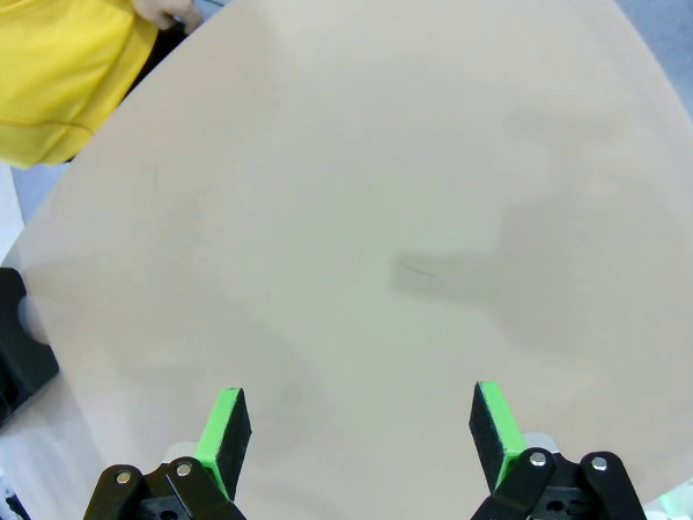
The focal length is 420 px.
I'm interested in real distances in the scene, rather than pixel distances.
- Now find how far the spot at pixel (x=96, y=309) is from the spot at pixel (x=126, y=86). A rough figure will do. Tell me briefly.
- Roughly 0.36 meters in a straight line.
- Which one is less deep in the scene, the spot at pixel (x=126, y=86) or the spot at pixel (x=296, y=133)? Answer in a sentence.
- That would be the spot at pixel (x=296, y=133).
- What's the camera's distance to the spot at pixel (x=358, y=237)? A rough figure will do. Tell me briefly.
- Looks like 0.32 meters.
